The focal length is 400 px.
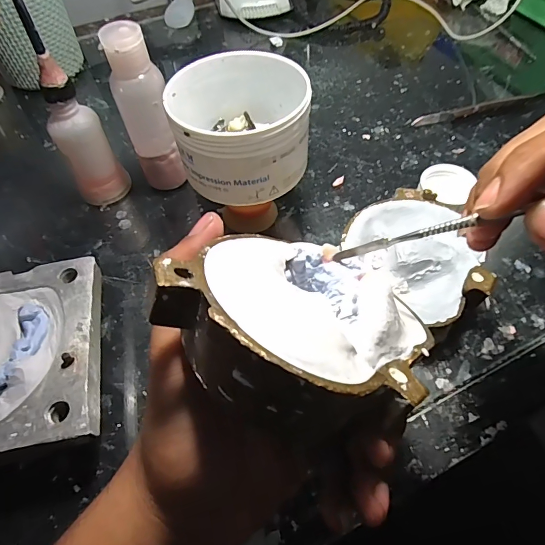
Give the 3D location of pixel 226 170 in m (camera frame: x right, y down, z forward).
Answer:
(-0.029, -0.063, 0.250)

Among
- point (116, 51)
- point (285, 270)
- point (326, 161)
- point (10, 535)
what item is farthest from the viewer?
point (326, 161)

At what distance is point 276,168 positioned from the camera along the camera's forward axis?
255 mm

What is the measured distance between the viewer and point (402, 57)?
1.524 ft

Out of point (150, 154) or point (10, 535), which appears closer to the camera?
point (10, 535)

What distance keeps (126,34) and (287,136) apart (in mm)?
125

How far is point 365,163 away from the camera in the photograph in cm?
36.5

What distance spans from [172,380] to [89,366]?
10.2 cm

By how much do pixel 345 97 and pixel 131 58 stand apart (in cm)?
23.5

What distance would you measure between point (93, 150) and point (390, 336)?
267mm

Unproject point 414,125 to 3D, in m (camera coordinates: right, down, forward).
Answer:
(0.138, -0.143, 0.388)

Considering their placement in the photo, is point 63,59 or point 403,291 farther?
point 63,59

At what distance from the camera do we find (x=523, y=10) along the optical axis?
50.3 cm

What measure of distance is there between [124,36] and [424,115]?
0.277 metres

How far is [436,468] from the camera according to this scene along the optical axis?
0.226 meters

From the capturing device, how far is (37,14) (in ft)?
1.276

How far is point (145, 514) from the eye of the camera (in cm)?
14.6

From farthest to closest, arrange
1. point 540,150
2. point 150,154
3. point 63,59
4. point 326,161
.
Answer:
point 63,59 → point 326,161 → point 150,154 → point 540,150

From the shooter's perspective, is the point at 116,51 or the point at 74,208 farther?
the point at 74,208

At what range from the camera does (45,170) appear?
0.374 m

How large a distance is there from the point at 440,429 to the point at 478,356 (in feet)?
0.187

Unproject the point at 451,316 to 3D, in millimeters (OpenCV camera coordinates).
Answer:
(109, 27, 243)

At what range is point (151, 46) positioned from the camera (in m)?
0.486
